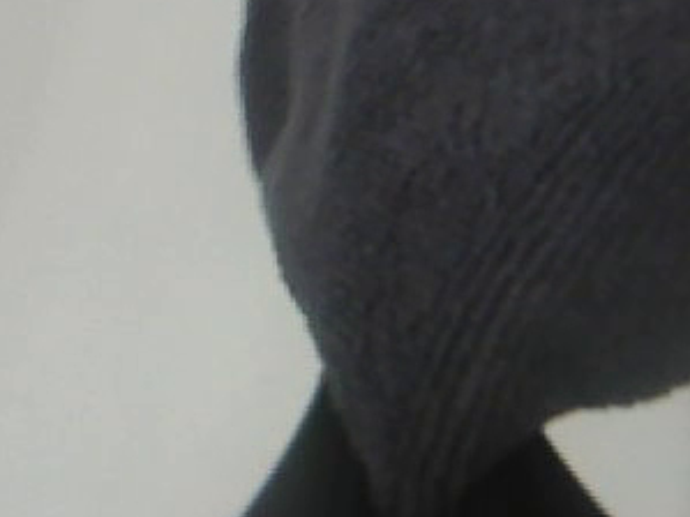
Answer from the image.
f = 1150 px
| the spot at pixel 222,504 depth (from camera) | 45 cm |
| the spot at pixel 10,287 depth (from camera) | 49 cm |
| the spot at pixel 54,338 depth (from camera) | 48 cm |
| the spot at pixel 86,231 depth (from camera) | 49 cm |
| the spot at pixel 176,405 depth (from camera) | 46 cm |
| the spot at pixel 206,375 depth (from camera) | 46 cm |
